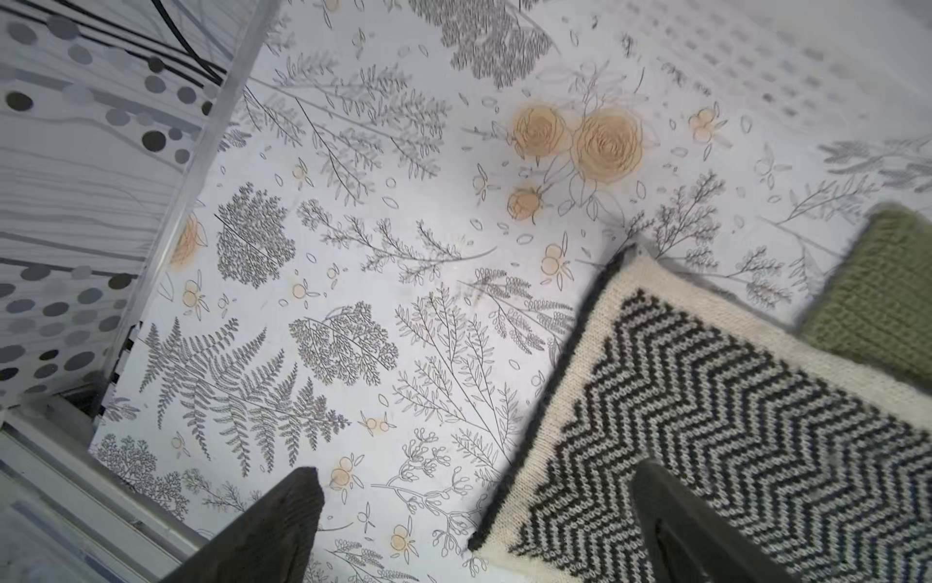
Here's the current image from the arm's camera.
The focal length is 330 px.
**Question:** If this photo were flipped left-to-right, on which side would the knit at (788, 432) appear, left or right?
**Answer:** left

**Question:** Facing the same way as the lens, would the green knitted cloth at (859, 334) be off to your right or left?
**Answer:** right

